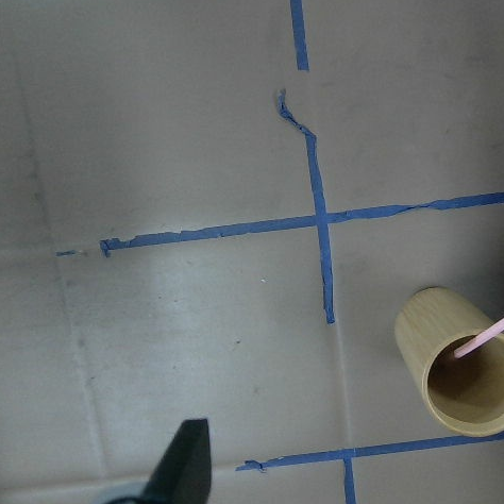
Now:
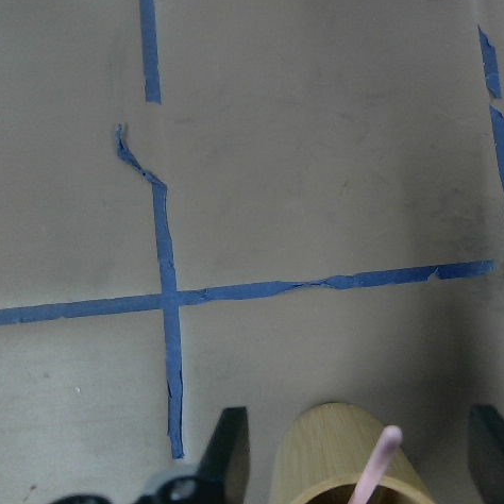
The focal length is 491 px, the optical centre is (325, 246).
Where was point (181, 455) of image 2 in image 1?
[333, 321]
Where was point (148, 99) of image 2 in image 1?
[299, 67]
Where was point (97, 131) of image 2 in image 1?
[262, 95]
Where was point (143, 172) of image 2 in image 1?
[298, 126]
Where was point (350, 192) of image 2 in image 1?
[451, 138]
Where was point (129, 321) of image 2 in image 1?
[294, 234]
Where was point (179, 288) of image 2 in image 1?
[327, 211]
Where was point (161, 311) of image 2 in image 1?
[315, 227]
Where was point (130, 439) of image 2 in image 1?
[299, 311]
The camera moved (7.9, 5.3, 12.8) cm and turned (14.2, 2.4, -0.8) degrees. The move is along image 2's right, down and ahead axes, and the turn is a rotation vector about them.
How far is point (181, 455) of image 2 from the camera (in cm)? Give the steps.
Same point in image 1: (333, 321)
Lens distortion: small
Without the rotation = (333, 321) rotated by (-14.2, -2.4, 0.8) degrees = (310, 453)
Shift in x = 310 - 181 = 129 px
Pixels from centre = 310 - 325 = -15 px
Depth = (focal length × move right - pixels from centre × move ahead) / shift = (491 × 7.9 - (-15) × 12.8) / 129 = (3878.9 - (-192)) / 129 = 4070.9 / 129 = 31.6 cm
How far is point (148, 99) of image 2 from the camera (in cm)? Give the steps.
Same point in image 1: (299, 67)
Lens distortion: small
Without the rotation = (299, 67) rotated by (-14.2, -2.4, 0.8) degrees = (282, 195)
Shift in x = 282 - 148 = 134 px
Pixels from centre = 282 - 325 = -43 px
Depth = (focal length × move right - pixels from centre × move ahead) / shift = (491 × 7.9 - (-43) × 12.8) / 134 = (3878.9 - (-550.4)) / 134 = 4429.3 / 134 = 33.1 cm
